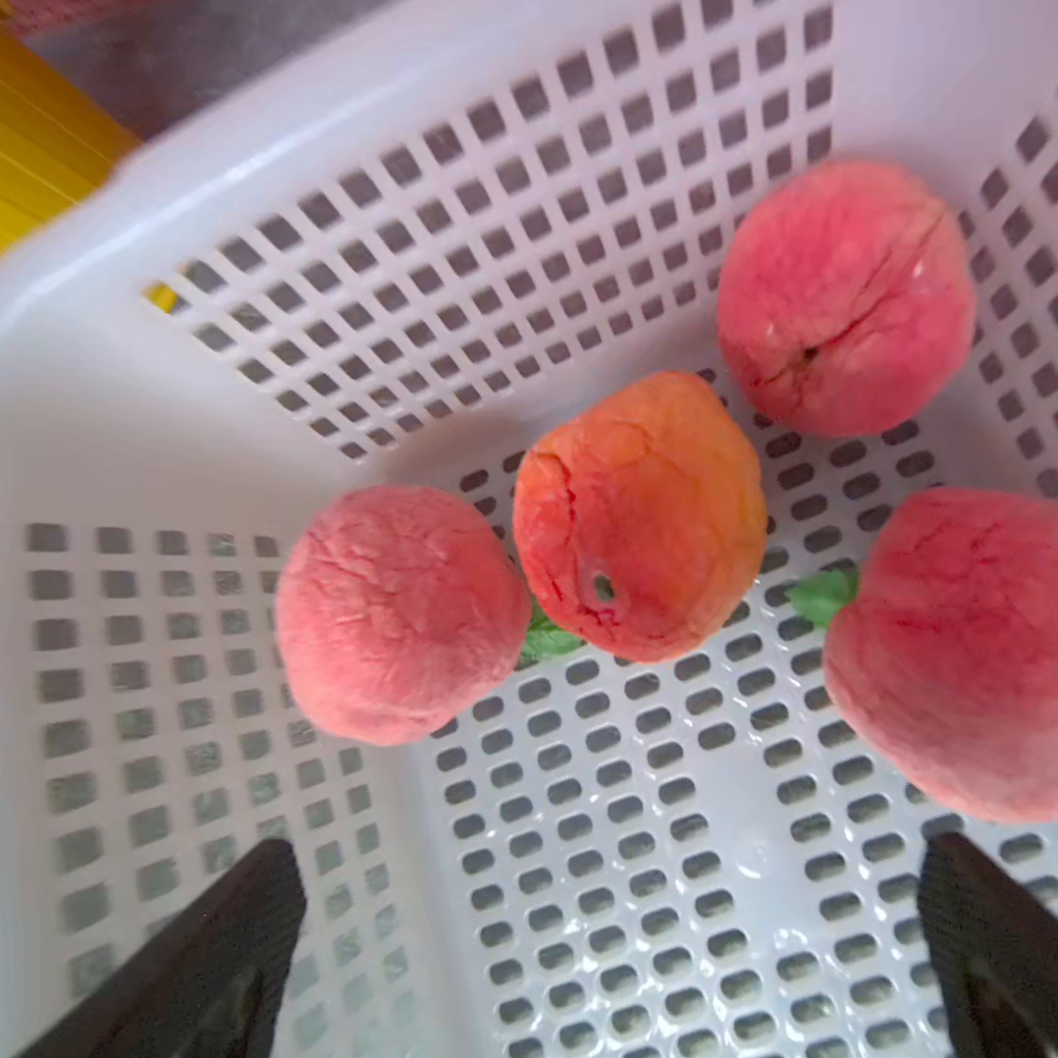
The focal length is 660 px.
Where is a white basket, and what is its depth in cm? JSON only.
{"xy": [607, 882], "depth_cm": 19.2}
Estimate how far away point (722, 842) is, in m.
0.188
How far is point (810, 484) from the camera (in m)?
0.199
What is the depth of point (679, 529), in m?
0.147
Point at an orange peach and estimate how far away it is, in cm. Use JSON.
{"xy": [640, 510], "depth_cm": 14.7}
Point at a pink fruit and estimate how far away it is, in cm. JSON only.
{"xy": [849, 298], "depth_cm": 14.8}
